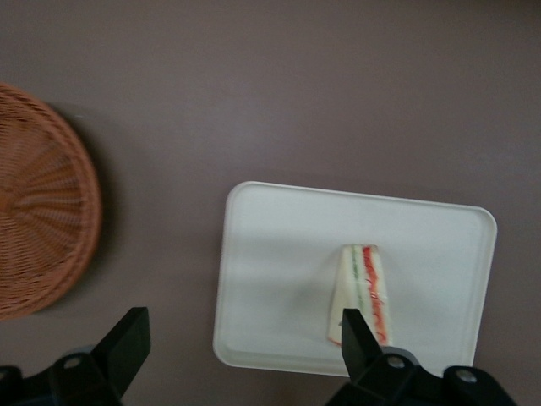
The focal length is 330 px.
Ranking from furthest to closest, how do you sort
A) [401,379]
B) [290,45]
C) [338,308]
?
[338,308] > [290,45] > [401,379]

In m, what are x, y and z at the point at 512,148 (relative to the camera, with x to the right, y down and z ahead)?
(0.336, -0.083, 0.456)

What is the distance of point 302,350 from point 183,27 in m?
0.476

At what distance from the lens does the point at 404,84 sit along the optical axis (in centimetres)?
44.5

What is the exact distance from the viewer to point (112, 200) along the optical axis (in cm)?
44.9

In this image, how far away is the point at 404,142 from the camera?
45.2cm

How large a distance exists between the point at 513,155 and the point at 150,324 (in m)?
0.566

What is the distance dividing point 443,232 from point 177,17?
0.468m

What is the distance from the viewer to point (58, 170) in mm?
428

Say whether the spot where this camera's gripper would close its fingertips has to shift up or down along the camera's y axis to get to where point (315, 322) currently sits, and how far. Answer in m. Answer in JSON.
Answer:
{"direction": "down", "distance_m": 0.114}

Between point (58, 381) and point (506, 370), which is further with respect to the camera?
point (506, 370)

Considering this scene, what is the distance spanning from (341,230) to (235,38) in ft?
0.975

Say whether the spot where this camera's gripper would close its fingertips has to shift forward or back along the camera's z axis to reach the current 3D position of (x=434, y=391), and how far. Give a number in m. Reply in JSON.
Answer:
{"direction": "back", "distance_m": 0.066}

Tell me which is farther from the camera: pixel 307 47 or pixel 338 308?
pixel 338 308

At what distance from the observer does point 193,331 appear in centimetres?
47.0

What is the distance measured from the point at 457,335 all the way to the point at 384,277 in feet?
0.469

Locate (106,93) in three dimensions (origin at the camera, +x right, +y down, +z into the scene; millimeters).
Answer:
(-222, -152, 436)

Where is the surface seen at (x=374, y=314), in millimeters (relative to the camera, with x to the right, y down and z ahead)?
(123, 130, 397)

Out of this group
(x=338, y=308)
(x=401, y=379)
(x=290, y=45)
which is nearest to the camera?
(x=401, y=379)

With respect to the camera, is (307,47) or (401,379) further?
(307,47)

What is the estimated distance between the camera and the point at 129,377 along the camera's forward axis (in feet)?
0.422

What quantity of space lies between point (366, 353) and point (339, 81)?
0.401m

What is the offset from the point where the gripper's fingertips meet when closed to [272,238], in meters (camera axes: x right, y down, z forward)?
(0.012, -0.008, 0.295)

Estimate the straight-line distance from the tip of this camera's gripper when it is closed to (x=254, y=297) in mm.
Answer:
312

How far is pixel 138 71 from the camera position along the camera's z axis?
0.435 meters

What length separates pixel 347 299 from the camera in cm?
42.9

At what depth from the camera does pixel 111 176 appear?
446mm
